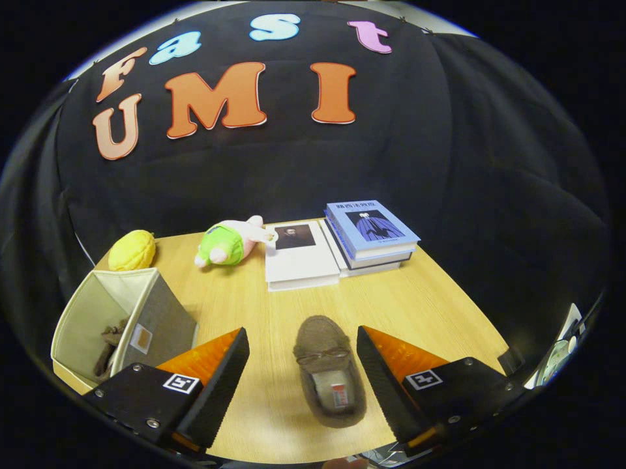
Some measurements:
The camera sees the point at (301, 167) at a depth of 72.9 cm.
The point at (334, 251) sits 51.4 cm from the camera.
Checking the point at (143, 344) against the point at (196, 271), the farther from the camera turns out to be the point at (196, 271).
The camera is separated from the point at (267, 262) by 47.2 cm.
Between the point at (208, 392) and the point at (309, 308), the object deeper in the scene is the point at (309, 308).
